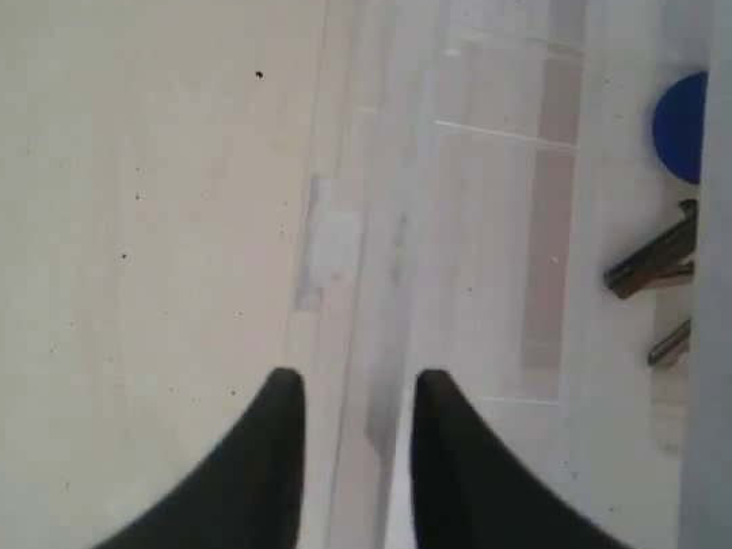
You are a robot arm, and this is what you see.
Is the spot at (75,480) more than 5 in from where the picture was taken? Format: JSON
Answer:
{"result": true}
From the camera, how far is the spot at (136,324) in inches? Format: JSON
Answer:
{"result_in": 11}
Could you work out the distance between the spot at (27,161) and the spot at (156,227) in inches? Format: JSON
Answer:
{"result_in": 2}
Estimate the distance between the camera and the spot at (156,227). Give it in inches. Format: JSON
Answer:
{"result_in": 12}
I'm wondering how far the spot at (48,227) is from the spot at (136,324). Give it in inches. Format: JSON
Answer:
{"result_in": 2}
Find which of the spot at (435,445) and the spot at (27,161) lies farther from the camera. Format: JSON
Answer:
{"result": "spot at (27,161)"}
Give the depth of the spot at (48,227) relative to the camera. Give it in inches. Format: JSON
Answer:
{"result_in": 11}
